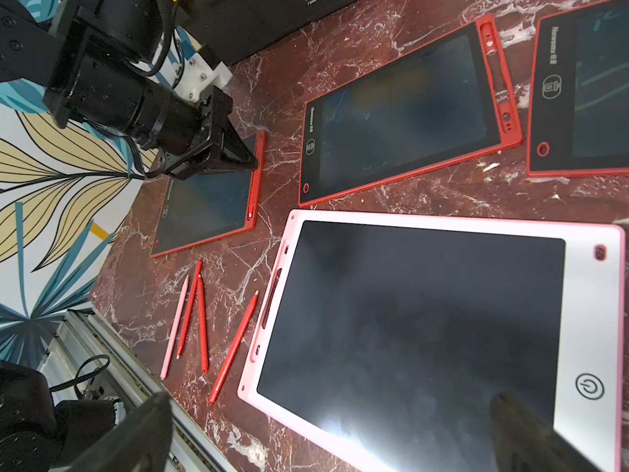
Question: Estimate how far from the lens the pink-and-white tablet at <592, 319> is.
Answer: 0.188 m

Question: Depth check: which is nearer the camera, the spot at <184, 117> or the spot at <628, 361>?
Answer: the spot at <628, 361>

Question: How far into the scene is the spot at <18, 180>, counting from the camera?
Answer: 0.548 m

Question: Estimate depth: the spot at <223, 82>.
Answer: 0.399 m

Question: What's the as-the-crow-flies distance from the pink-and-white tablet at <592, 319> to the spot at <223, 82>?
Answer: 0.417 m

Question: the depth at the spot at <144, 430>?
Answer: 0.086 m

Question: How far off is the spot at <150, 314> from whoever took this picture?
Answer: 0.474 m

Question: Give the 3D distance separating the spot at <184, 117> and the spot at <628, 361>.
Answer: 0.391 m

